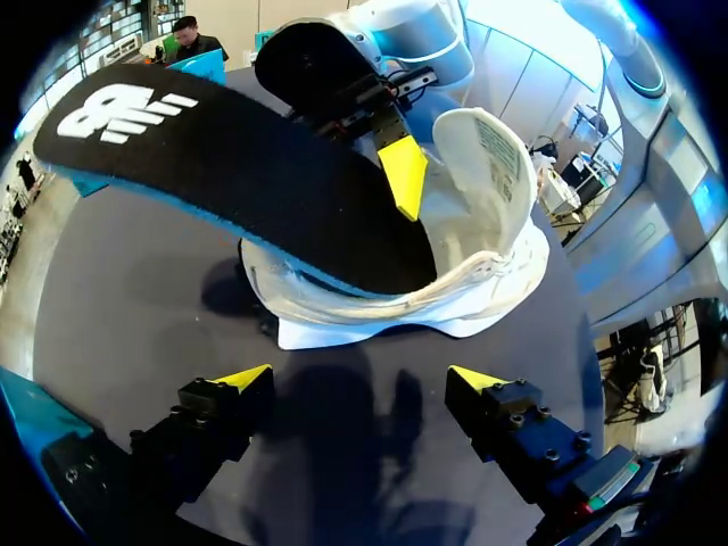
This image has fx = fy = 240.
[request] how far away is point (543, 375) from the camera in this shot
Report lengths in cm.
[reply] Roughly 19.5 centimetres.
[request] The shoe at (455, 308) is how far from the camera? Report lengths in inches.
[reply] That's 6.2 inches.
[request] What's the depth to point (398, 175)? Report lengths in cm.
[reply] About 10.8 centimetres from the camera.
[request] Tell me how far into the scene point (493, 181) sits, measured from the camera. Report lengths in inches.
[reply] Roughly 4.8 inches.
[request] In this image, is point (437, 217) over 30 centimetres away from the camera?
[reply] Nope
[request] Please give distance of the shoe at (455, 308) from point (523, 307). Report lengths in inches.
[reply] Roughly 5.6 inches in a straight line.
